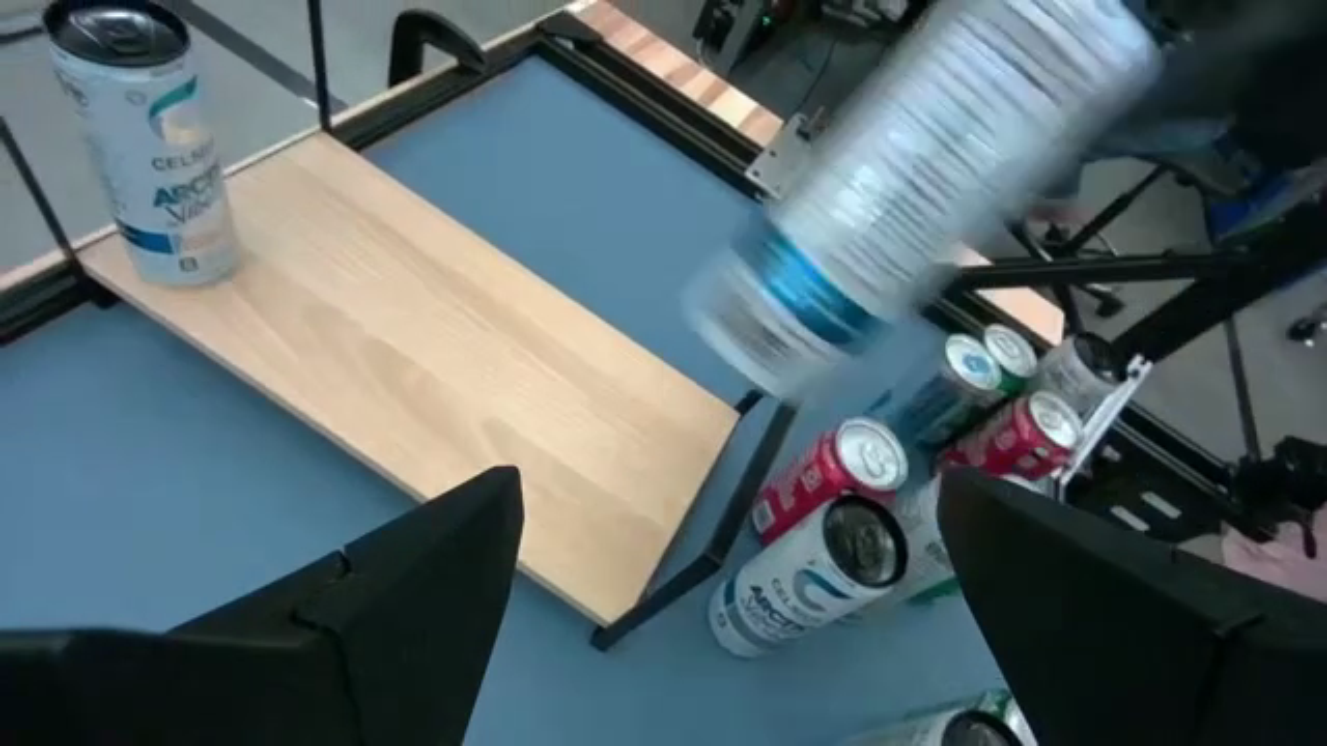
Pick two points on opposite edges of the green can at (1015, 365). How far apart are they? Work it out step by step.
Real span ≈ 6.1 cm
Opposite edges: (1001, 325), (1023, 388)
Apparent span = √((1023 - 1001)² + (388 - 325)²) = 67 px
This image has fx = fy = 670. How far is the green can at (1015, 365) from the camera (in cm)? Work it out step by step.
Distance = focal length × real span / apparent span = 670 × 6.1 / 67 = 61.0 cm
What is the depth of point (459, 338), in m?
0.476
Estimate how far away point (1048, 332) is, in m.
0.847
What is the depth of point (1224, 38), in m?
0.203
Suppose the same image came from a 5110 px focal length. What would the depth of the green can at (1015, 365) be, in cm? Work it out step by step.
Distance = focal length × real span / apparent span = 5110 × 6.1 / 67 = 465.2 cm
